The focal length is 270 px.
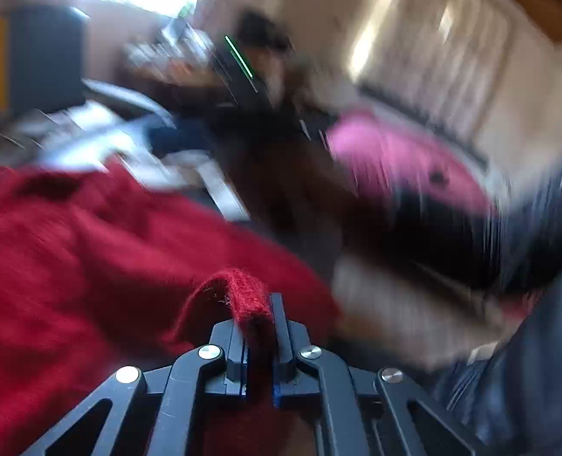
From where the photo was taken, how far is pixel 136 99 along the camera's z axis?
2.415 ft

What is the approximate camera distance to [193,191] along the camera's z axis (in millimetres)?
347

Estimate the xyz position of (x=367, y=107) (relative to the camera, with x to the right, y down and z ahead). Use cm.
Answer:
(99.4, -134.6, 264.3)

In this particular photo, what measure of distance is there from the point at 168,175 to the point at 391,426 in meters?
0.399

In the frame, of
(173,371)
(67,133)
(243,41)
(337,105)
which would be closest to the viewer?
(173,371)

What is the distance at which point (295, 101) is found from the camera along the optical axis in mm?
2740

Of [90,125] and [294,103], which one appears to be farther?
[294,103]

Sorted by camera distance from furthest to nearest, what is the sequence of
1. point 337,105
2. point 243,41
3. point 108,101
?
point 337,105 > point 243,41 > point 108,101

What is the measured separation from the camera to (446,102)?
2.303 meters

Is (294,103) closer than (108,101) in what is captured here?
No

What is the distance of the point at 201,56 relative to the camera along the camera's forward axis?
128.5 centimetres

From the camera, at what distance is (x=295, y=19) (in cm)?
227.5

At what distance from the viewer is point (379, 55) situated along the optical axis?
2324 mm

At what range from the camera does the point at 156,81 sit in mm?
1071

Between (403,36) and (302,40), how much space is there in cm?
116.4

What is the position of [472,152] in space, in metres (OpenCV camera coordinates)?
(2.261, -0.867, 2.401)

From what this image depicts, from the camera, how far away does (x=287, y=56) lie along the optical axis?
2219mm

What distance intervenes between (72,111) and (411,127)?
2990 millimetres

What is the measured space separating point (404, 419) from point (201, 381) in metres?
0.056

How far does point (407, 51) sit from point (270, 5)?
1.559 meters

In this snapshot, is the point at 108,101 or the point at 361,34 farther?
the point at 361,34

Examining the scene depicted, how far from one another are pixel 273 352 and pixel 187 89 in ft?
4.490

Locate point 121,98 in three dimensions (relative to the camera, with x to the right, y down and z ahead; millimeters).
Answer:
(-566, -471, 738)
